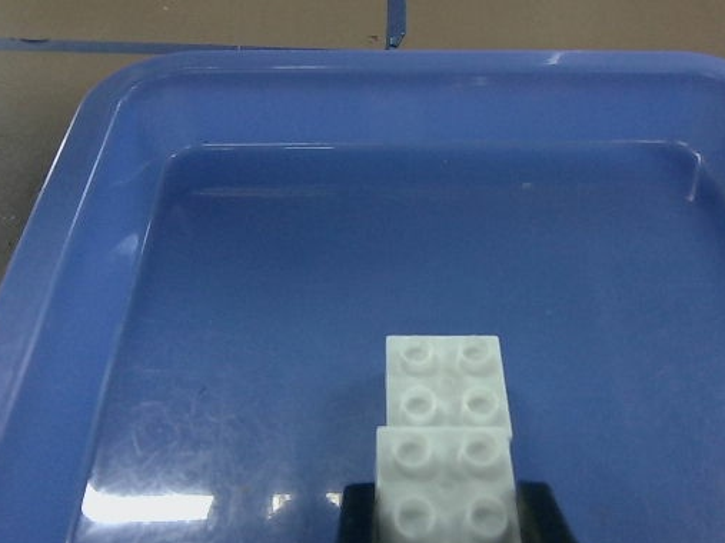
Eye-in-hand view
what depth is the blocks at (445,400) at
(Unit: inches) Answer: Close to 6.8 inches.
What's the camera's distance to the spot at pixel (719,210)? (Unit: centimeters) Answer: Maybe 24.5 centimeters.
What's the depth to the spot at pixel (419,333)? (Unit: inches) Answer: Roughly 8.3 inches.
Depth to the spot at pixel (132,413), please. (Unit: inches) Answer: It's about 7.7 inches away.
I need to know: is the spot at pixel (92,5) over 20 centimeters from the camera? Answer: yes
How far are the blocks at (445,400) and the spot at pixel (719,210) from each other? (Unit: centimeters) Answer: About 14.7 centimeters apart.
